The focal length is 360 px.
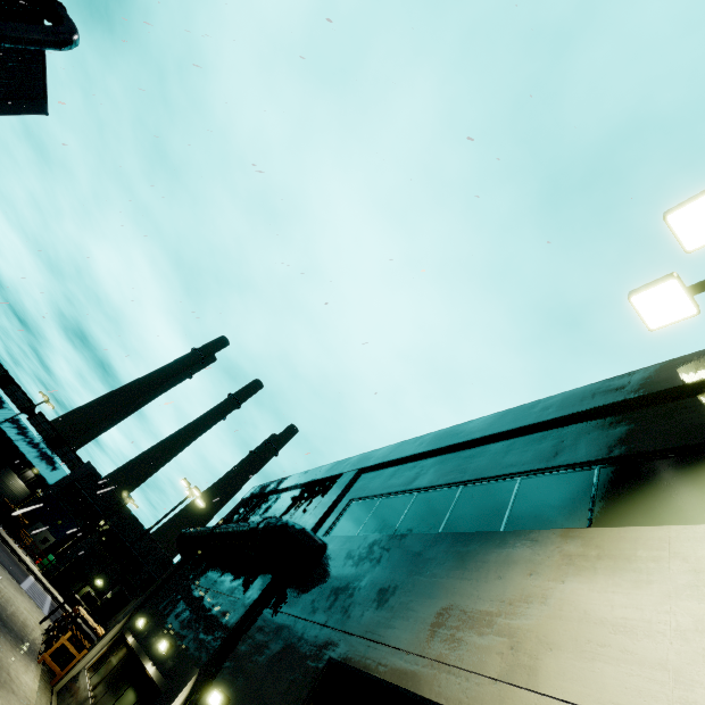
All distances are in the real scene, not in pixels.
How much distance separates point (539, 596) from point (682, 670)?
5.38 ft

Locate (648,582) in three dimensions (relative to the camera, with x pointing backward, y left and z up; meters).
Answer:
(-4.13, -3.42, -2.67)

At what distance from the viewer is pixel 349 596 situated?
746 cm

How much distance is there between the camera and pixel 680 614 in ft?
12.1

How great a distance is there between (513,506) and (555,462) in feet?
3.87

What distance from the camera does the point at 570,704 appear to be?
3.66m

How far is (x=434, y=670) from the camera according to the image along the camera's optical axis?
16.1ft

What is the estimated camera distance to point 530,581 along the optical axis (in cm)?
511

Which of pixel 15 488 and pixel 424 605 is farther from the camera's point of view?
pixel 15 488

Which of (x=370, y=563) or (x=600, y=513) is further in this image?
(x=370, y=563)

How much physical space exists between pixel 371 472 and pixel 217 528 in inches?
270

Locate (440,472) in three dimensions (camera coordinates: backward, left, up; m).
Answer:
(-9.44, -2.31, -3.16)

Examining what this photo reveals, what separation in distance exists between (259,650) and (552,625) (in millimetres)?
6462

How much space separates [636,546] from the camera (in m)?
4.58

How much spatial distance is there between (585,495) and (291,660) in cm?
624

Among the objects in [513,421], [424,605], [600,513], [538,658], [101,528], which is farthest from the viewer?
[101,528]

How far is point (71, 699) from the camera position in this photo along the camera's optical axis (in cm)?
1245

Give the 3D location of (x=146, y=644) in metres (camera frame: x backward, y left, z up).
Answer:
(-12.39, 7.08, -10.06)

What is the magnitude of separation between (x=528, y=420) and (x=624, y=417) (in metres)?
1.94

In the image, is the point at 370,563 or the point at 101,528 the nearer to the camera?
the point at 370,563

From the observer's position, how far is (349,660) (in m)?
6.01

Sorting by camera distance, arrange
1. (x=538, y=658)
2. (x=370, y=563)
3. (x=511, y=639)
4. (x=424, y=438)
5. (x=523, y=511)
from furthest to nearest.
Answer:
(x=424, y=438) → (x=370, y=563) → (x=523, y=511) → (x=511, y=639) → (x=538, y=658)

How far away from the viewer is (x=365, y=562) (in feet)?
26.7
